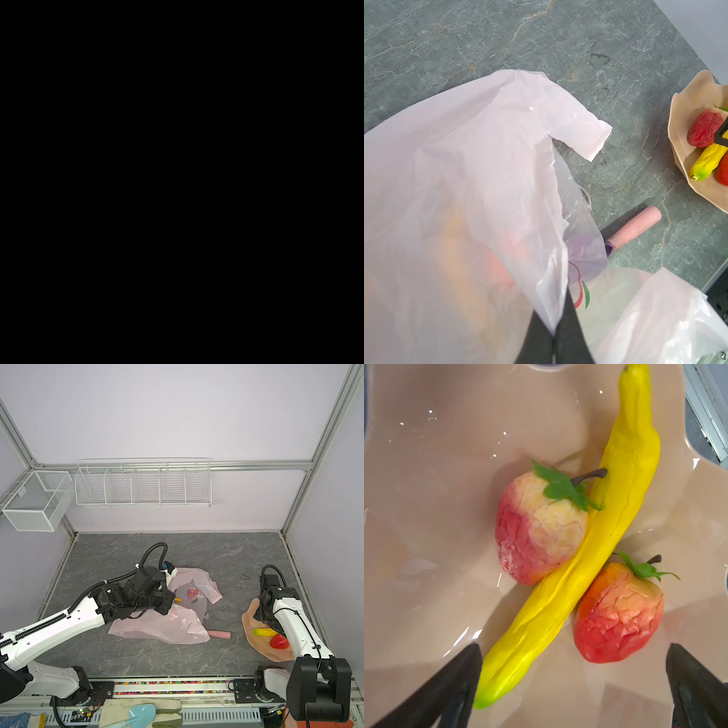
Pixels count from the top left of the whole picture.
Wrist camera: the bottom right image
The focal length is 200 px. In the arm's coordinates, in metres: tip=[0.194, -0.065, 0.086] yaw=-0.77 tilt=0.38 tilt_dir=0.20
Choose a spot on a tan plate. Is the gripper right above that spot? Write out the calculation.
Tan plate: pixel (405, 490)
Spot straight below the gripper: (559, 613)
Gap right in the picture ≈ -0.078 m
Gap up in the picture ≈ 0.073 m
Picture right, in the arm's axes = (cos(yaw), sin(yaw)) = (cos(-0.77), sin(-0.77)) = (0.718, -0.696)
Picture up, in the arm's axes = (-sin(yaw), cos(yaw)) = (0.696, 0.718)
Move = gap right · picture right + gap up · picture up = -0.078 · (0.718, -0.696) + 0.073 · (0.696, 0.718) = (-0.005, 0.107) m
Goal = tip + move = (0.194, -0.065) + (-0.005, 0.107) = (0.189, 0.042) m
Length of the move = √((-0.005)² + 0.107²) = 0.107 m
Lined up (within 0.02 m)? 0.107 ≥ 0.02, so no
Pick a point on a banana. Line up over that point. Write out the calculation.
Banana: pixel (593, 540)
Spot straight below the gripper: (559, 613)
Gap right in the picture ≈ 0.022 m
Gap up in the picture ≈ 0.046 m
Picture right, in the arm's axes = (cos(yaw), sin(yaw)) = (cos(-0.77), sin(-0.77)) = (0.718, -0.696)
Picture up, in the arm's axes = (-sin(yaw), cos(yaw)) = (0.696, 0.718)
Move = gap right · picture right + gap up · picture up = 0.022 · (0.718, -0.696) + 0.046 · (0.696, 0.718) = (0.048, 0.018) m
Goal = tip + move = (0.194, -0.065) + (0.048, 0.018) = (0.242, -0.047) m
Length of the move = √(0.048² + 0.018²) = 0.051 m
Lined up to begin with (within 0.02 m)? 0.051 ≥ 0.02, so no
